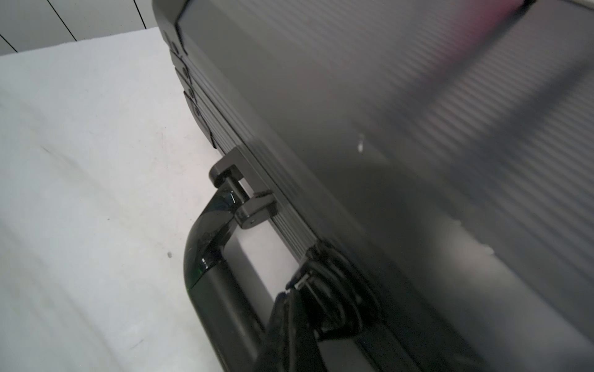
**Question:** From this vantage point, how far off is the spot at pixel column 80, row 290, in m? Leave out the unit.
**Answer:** 0.119

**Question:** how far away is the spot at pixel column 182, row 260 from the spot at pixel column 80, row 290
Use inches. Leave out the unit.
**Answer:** 2.2

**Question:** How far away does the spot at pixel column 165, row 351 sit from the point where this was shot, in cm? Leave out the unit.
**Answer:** 10.9

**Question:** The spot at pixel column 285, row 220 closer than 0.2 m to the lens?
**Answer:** yes

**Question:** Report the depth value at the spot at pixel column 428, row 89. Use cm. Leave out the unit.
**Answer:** 6.1

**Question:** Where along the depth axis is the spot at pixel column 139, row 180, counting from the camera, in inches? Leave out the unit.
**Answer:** 6.2

